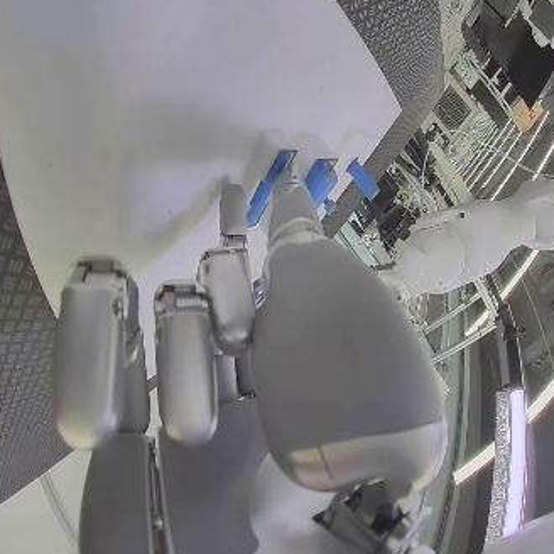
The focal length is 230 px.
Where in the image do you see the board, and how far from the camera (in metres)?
(164, 95), 0.060 metres

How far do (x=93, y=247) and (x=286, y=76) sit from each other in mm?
108

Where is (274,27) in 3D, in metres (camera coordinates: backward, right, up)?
(-0.068, -0.001, 0.078)

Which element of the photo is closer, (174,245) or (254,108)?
(254,108)

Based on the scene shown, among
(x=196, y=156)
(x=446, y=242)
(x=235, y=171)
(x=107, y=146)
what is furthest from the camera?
(x=446, y=242)

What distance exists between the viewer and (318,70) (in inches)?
4.08

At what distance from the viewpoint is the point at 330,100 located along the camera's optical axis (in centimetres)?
13.3

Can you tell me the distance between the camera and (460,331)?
1.96m

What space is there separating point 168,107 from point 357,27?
0.375 ft

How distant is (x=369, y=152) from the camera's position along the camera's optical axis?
0.951ft

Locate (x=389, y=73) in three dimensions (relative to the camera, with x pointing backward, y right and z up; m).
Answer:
(-0.164, 0.106, 0.151)

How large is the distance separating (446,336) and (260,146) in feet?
8.48

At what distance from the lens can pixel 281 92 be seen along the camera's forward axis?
98 mm

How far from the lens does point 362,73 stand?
13.4cm

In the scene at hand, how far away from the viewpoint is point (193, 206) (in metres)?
0.11

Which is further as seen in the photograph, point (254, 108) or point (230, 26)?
point (254, 108)

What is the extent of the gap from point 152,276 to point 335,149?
17.6 centimetres

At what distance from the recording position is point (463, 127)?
1.76 meters
